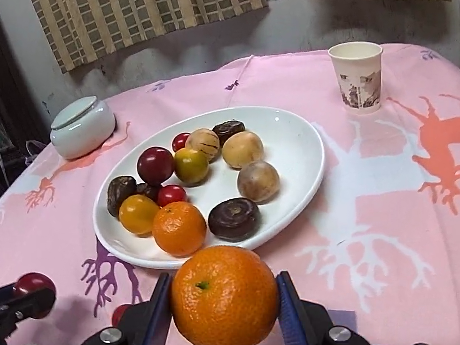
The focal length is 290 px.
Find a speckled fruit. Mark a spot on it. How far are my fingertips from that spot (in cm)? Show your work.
Where the fingertips would meet: at (229, 286), depth ≈ 12.9 cm
Speckled fruit: at (257, 183), depth ≈ 25.5 cm
Ahead = object depth - fingertip depth = 25.5 - 12.9 = 12.6 cm
Right of the fingertips ≈ 2.6 cm
Down from the fingertips ≈ -5.8 cm
Straight-line distance = sqrt(ahead^2 + right^2 + down^2) = sqrt(12.6^2 + 2.6^2 + (-5.8)^2) = 14.1 cm
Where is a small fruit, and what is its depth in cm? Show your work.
Position in the image: (244, 146)
Opposite edges: (223, 157), (260, 140)
Size in the image = sqrt((260 - 223)^2 + (157 - 140)^2) = 41 px
Physical size ≈ 4.5 cm
Distance = focal length * physical size / size in the image = 290 * 4.5 / 41 = 31.8 cm
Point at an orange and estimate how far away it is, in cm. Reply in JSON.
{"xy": [223, 291], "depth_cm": 9.9}
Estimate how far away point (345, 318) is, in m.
0.174
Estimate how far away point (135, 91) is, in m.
0.655
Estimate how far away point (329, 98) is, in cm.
37.8
